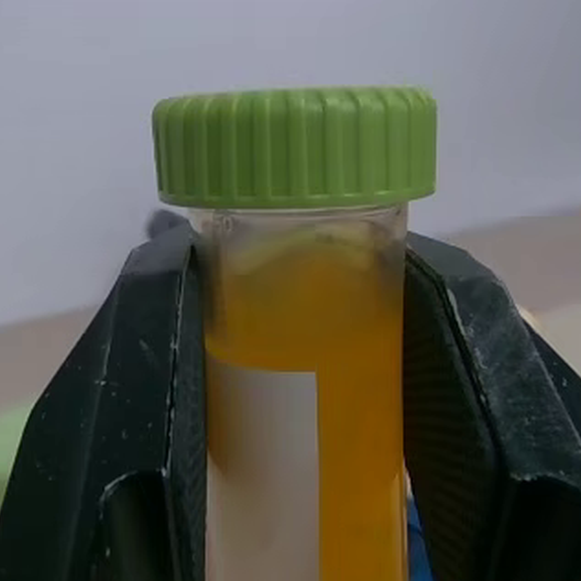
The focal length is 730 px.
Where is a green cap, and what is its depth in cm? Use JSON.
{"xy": [277, 149], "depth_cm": 7.3}
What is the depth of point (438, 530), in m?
0.072
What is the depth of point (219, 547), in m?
0.087
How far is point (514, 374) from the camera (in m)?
0.065
